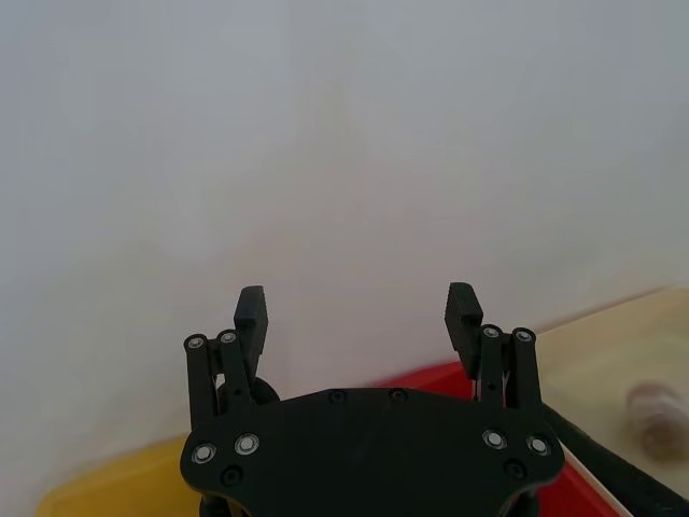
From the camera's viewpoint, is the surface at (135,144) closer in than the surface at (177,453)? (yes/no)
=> yes
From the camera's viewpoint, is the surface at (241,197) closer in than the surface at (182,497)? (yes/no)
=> yes
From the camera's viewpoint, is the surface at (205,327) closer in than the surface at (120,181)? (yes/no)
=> no
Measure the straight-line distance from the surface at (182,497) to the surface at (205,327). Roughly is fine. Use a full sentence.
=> A straight line from the surface at (182,497) to the surface at (205,327) would be 15 centimetres long.
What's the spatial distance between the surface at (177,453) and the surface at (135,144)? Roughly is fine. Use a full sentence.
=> The straight-line distance between the surface at (177,453) and the surface at (135,144) is 24 centimetres.
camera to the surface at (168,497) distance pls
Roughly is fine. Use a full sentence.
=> Relative to the camera, the surface at (168,497) sits at a depth of 33 centimetres.
